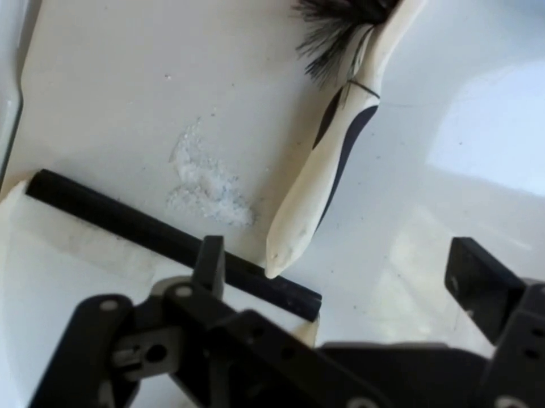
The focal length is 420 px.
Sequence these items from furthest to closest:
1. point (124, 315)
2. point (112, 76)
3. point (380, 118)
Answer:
point (380, 118)
point (112, 76)
point (124, 315)

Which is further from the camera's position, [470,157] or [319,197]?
[470,157]

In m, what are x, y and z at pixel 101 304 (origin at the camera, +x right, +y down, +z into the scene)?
(-0.043, 0.025, 0.104)

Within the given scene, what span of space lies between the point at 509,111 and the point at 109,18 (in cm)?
24.9

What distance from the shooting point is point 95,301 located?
4.12 inches

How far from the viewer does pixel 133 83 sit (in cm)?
24.0

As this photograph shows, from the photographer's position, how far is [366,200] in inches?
10.67

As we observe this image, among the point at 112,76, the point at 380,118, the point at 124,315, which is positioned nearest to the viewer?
the point at 124,315

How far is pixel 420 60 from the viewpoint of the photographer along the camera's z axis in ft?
0.833

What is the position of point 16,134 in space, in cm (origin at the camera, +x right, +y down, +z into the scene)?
(-15.2, -4.2, 24.2)

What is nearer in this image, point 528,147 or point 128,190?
point 128,190

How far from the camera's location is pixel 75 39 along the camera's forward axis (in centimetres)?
23.3

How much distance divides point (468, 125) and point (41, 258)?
0.277 metres

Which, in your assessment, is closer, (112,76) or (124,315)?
(124,315)

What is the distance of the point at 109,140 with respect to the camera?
24.5 centimetres

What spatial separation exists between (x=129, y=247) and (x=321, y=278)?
0.126m

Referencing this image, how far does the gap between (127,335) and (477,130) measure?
0.820ft

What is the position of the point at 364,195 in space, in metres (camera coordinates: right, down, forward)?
(0.059, -0.005, 0.270)

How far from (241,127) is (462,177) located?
0.483 ft

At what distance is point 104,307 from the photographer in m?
0.103

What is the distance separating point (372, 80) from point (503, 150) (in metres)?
0.108

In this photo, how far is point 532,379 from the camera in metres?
0.077

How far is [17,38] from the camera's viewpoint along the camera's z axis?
0.233m
